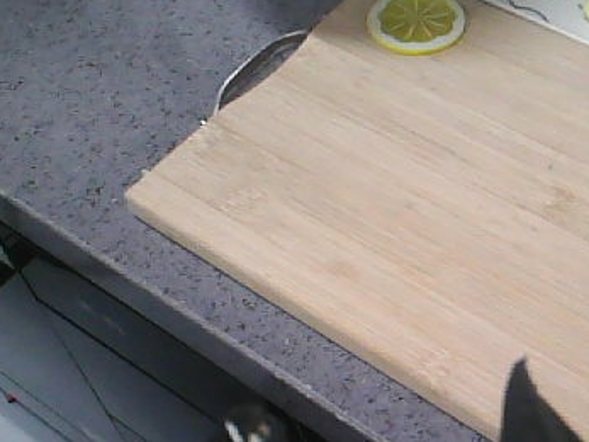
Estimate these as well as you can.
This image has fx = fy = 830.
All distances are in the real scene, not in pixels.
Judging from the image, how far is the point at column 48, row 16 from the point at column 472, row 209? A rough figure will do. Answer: 31cm
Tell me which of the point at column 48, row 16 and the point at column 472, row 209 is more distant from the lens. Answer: the point at column 48, row 16
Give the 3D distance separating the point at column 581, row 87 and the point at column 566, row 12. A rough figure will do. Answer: 8cm
